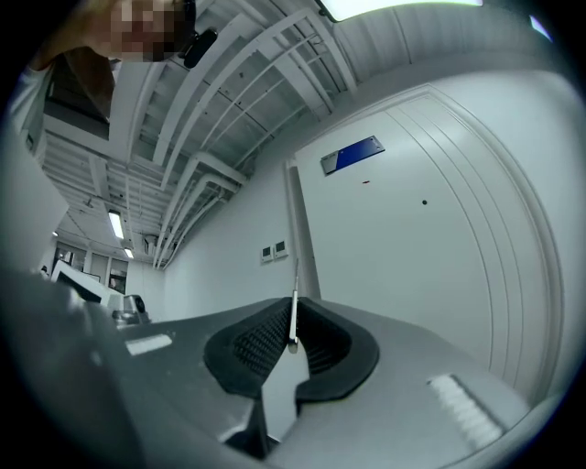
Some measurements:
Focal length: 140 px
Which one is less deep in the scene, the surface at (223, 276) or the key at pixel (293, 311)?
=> The key at pixel (293, 311)
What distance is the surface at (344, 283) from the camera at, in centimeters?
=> 43.1cm
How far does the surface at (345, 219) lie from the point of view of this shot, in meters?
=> 0.489m
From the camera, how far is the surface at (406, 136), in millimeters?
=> 422mm
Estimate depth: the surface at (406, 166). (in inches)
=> 16.0in
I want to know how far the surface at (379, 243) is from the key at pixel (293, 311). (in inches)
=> 16.3in
